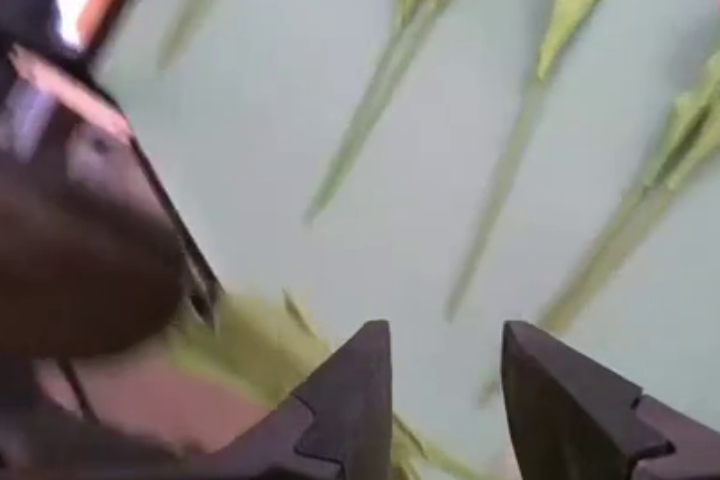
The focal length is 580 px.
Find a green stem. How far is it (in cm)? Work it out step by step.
Location: (509, 163)
Edges: (450, 319), (540, 81)
Apparent size = sqrt((540 - 450)^2 + (319 - 81)^2) = 254 px
Real size ≈ 18.3 cm
Depth = focal length * real size / apparent size = 580 * 18.3 / 254 = 41.8 cm
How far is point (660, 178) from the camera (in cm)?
35.3
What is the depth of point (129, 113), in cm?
73.8
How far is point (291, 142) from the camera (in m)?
0.557
